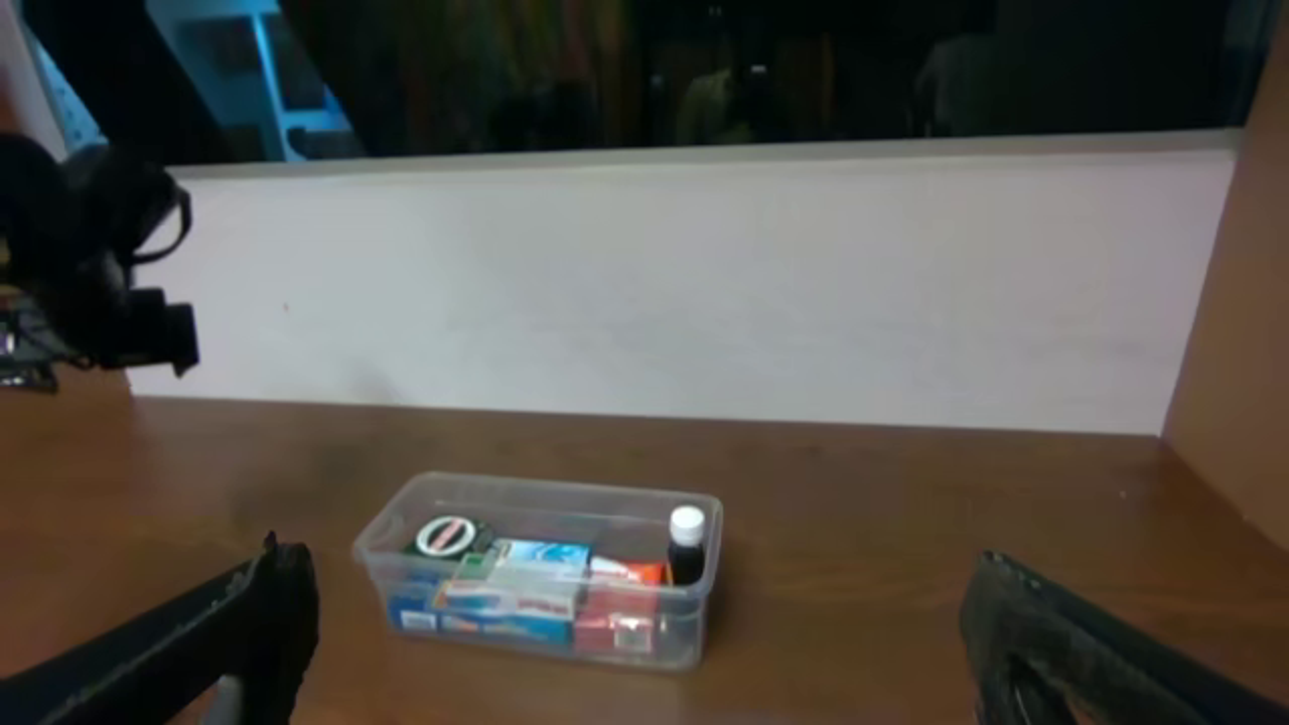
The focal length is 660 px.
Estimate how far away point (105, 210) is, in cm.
48.5
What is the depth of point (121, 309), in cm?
50.9
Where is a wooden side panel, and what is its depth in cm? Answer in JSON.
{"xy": [1239, 303], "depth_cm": 70.7}
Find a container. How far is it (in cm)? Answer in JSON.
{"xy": [403, 528], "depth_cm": 65.5}
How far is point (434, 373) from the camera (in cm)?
100.9
